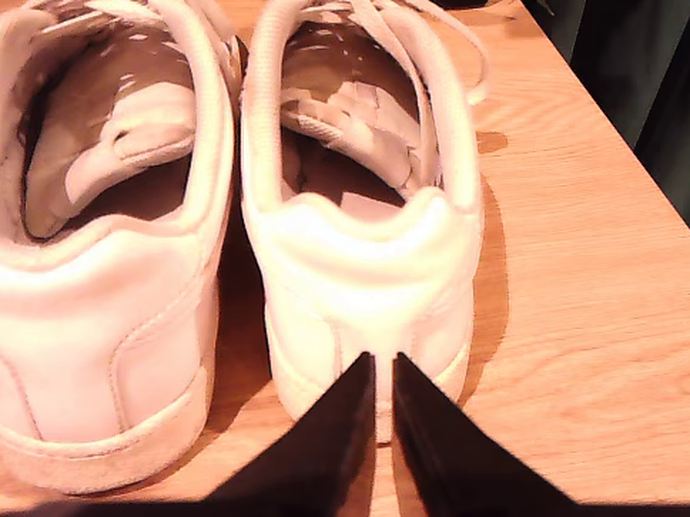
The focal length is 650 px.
Give me the range from the camera to the spot at pixel x=491, y=50. No need to be exact.
Answer: 40 cm
Which is closest to the camera between the spot at pixel x=311, y=319 and the spot at pixel x=124, y=245?
Answer: The spot at pixel x=124, y=245
Work out how far the spot at pixel x=245, y=452 is from the camera's viewpoint. No need to be exact.
Answer: 22 cm
Checking: how far is the spot at pixel x=451, y=390 from my camera right now? No need to be exact.
Answer: 21 cm
